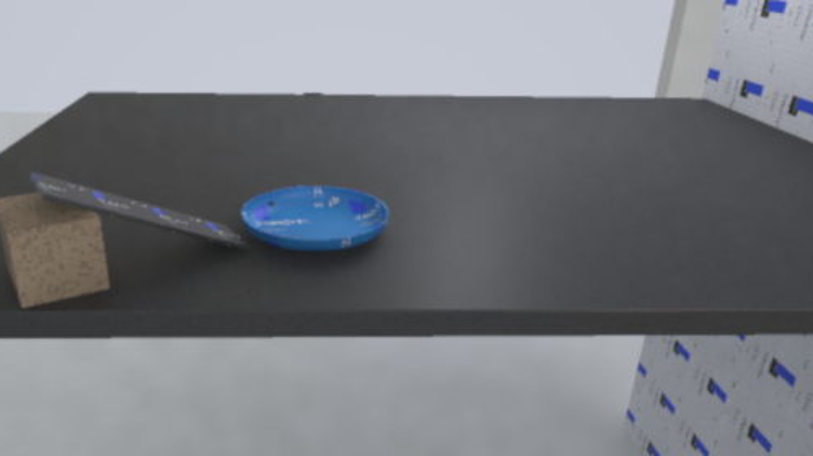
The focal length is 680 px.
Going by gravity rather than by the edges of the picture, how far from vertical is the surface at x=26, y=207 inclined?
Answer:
90 degrees.
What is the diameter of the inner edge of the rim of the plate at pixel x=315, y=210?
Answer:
169mm.
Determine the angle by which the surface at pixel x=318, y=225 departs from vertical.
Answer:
90 degrees.
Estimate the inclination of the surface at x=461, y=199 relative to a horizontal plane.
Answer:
0 degrees.
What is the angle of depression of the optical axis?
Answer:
23 degrees.
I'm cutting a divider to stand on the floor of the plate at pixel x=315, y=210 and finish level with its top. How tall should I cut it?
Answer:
20mm.
